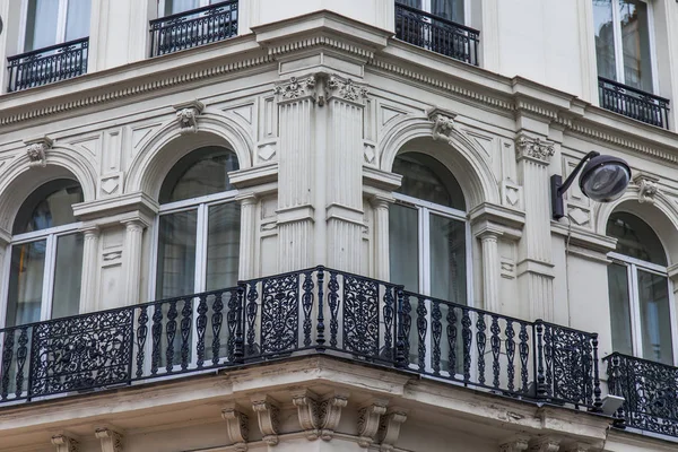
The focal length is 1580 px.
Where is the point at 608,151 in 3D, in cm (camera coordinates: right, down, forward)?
(308, -85, 1811)

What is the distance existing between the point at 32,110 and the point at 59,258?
5.45ft

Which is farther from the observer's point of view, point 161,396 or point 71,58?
point 71,58

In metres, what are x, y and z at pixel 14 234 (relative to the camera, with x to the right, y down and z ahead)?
(-3.60, 0.09, 17.56)

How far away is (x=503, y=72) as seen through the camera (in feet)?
57.1

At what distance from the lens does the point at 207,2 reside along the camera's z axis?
1741 centimetres

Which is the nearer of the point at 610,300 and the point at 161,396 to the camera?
the point at 161,396

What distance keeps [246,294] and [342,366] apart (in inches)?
54.0

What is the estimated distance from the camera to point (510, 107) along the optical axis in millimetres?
17281

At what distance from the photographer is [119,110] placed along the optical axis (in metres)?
17.0

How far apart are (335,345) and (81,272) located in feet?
11.9

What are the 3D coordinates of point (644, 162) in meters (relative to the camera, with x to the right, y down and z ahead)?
(3.54, -0.74, 18.33)

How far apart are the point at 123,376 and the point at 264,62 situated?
11.8ft

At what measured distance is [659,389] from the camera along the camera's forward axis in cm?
1692

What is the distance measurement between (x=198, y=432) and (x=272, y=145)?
299 cm

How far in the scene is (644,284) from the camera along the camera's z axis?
1834cm

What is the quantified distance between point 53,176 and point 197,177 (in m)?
1.73

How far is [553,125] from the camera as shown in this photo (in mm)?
17578

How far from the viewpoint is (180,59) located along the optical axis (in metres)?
16.7

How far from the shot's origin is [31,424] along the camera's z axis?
15.3 metres
